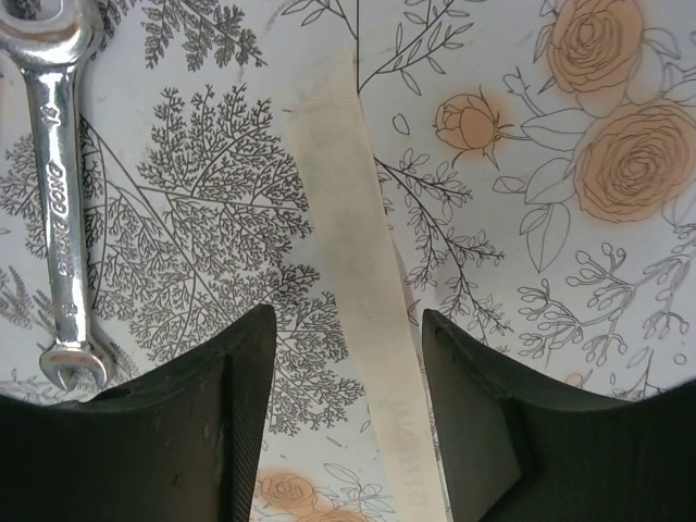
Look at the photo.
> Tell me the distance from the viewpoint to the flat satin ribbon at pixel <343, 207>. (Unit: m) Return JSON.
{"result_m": 0.14}
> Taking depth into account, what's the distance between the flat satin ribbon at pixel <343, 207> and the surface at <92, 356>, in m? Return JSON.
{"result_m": 0.12}
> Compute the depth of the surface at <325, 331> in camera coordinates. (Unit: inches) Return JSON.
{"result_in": 6}
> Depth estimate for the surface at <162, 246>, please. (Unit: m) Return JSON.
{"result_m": 0.15}
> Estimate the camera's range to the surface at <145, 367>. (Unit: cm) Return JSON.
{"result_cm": 17}
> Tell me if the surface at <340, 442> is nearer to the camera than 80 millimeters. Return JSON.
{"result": false}
